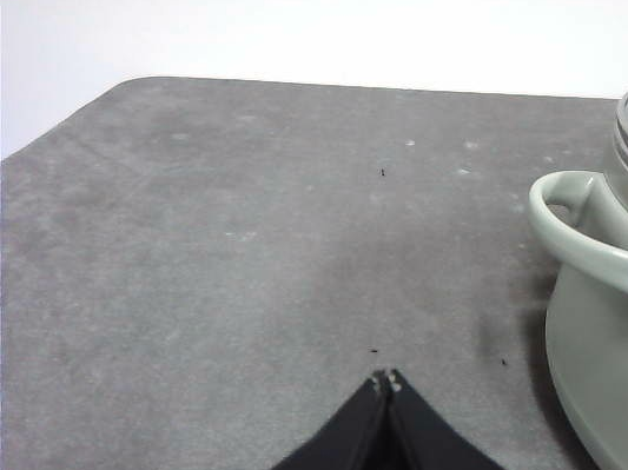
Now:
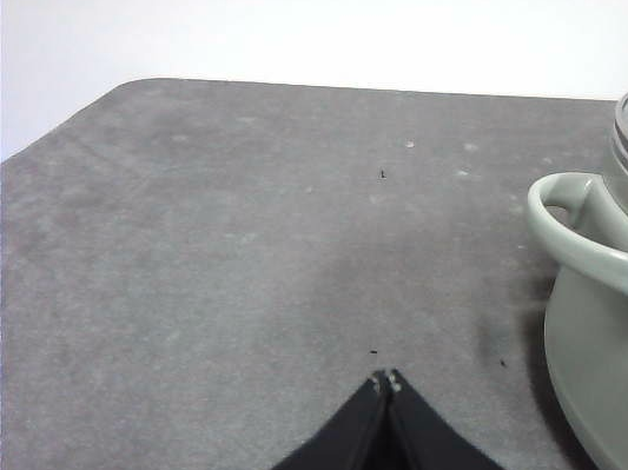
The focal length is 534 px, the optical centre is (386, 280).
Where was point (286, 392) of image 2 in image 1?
[287, 392]
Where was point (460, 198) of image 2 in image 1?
[460, 197]
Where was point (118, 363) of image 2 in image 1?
[118, 362]
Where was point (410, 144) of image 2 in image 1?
[411, 142]
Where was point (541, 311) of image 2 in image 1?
[542, 310]
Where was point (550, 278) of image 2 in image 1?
[552, 277]
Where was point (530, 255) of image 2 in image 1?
[531, 253]
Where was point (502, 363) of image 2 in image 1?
[503, 362]
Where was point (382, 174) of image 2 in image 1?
[382, 173]
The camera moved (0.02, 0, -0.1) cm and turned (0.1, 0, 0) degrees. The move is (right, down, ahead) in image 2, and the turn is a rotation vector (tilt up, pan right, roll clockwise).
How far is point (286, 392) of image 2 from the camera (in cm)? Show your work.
Same point in image 1: (287, 392)
Lens distortion: small
Corrected for the turn = (287, 392) rotated by (-0.1, 0, 0) degrees = (287, 393)
Shift in x = 287 − 286 = 1 px, too small to triangulate
Estimated depth ≈ 27.7 cm
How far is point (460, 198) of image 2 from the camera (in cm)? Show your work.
Same point in image 1: (460, 197)
Lens distortion: small
Corrected for the turn = (460, 197) rotated by (-0.1, 0, 0) degrees = (460, 198)
Shift in x = 460 − 460 = 0 px, too small to triangulate
Estimated depth ≈ 47.4 cm
